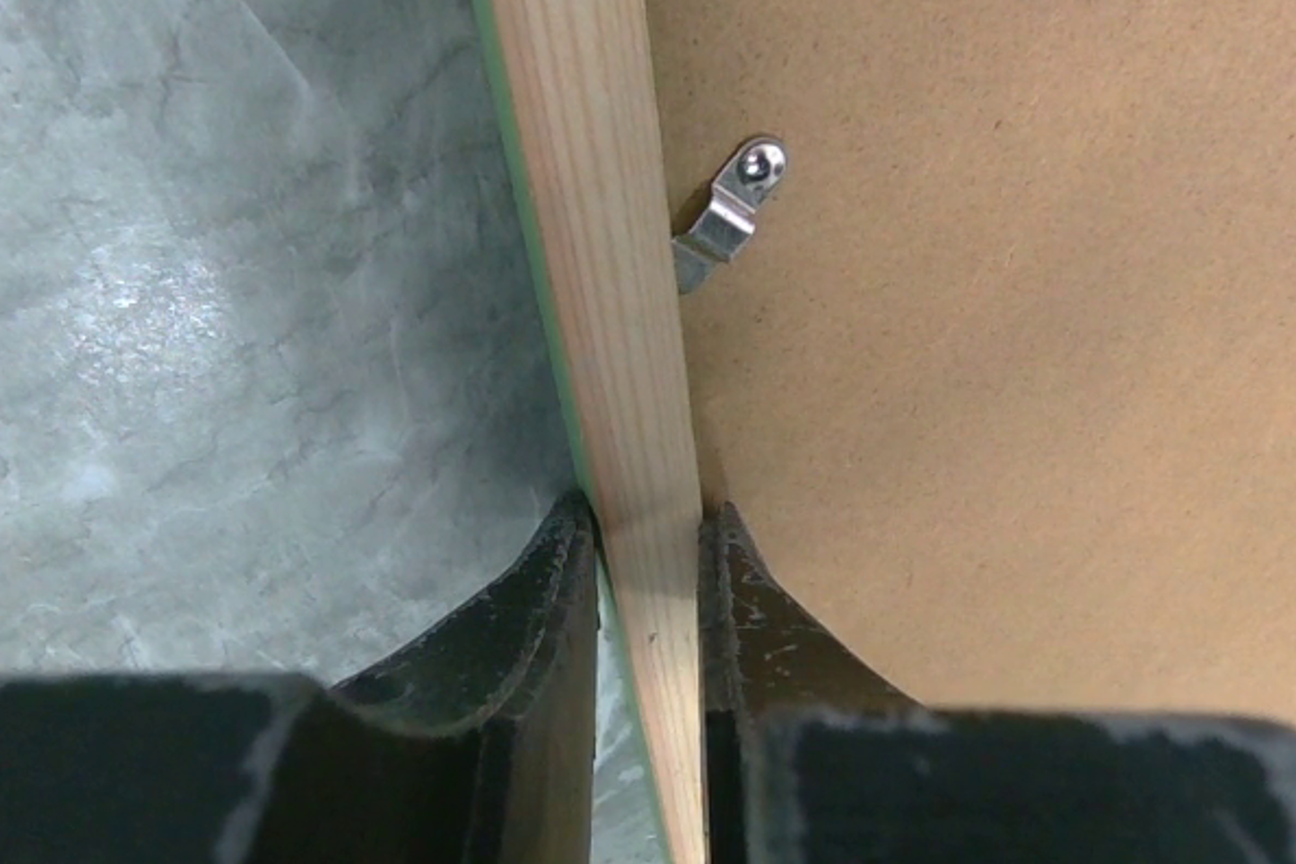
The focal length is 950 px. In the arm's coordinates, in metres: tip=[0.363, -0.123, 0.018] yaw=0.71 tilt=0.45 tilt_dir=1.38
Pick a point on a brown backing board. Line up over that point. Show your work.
Brown backing board: at (1155, 337)
Spot straight below the gripper: (661, 517)
Gap right in the image ≈ 0.087 m
Gap up in the image ≈ 0.017 m
Image right, in the arm's axes = (cos(yaw), sin(yaw)) = (cos(0.71), sin(0.71)) = (0.758, 0.652)
Image up, in the arm's axes = (-sin(yaw), cos(yaw)) = (-0.652, 0.758)
Move = gap right · image right + gap up · image up = 0.087 · (0.758, 0.652) + 0.017 · (-0.652, 0.758) = (0.055, 0.070) m
New position = tip + move = (0.363, -0.123) + (0.055, 0.070) = (0.418, -0.053) m
Length of the move = √(0.055² + 0.070²) = 0.089 m
Lined up before the move (within 0.02 m)? 0.089 ≥ 0.02, so no
